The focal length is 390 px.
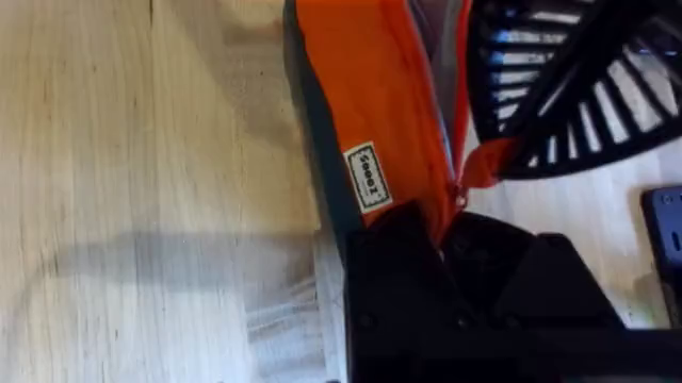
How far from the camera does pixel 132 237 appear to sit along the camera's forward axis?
235mm

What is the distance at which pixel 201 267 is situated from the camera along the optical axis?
0.789 ft

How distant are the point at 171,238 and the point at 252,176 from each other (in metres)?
0.064

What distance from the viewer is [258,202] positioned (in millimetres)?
258

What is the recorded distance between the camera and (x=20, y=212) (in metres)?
0.224

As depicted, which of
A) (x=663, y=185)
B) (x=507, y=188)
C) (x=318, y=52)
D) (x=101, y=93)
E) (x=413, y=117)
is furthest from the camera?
(x=663, y=185)

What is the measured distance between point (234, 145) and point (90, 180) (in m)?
0.089

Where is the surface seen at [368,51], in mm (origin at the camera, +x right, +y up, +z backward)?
(16, 77, -208)

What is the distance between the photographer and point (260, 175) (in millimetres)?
262

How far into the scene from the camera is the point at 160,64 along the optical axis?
0.861 ft

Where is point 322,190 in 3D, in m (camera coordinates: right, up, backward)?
(-0.011, 0.003, -0.271)

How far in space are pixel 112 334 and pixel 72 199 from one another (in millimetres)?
83

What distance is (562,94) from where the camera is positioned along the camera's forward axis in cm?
16.5

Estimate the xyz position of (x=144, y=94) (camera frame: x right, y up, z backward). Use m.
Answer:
(-0.127, 0.067, -0.256)

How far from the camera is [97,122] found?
0.803 feet

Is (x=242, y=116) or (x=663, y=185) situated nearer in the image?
(x=242, y=116)

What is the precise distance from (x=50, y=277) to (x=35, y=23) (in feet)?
0.532

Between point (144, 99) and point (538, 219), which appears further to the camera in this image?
point (538, 219)

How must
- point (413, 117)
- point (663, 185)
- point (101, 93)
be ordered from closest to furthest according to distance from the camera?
point (413, 117) < point (101, 93) < point (663, 185)

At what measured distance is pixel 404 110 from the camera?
19.9 cm

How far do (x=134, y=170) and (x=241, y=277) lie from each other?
9.5 cm

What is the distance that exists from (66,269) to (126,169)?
66 mm
